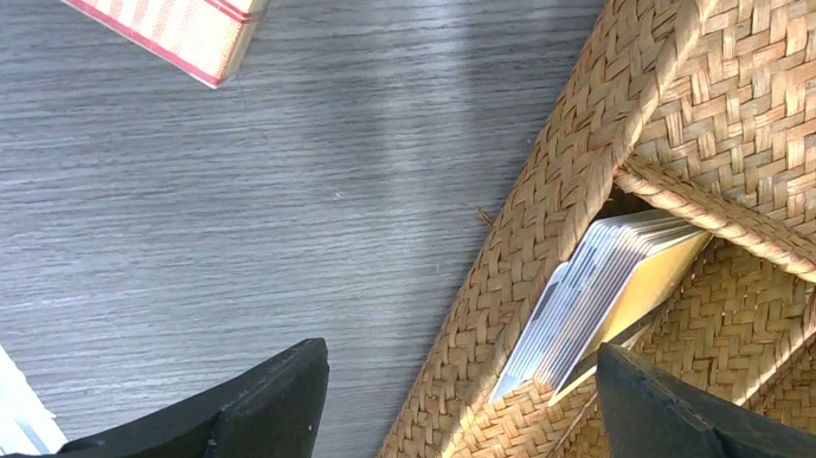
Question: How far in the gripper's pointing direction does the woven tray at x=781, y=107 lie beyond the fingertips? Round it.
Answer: 3 inches

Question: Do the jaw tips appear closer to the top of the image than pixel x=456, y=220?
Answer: no

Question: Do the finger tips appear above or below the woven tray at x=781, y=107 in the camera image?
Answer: below

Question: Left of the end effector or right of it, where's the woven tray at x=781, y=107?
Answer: right

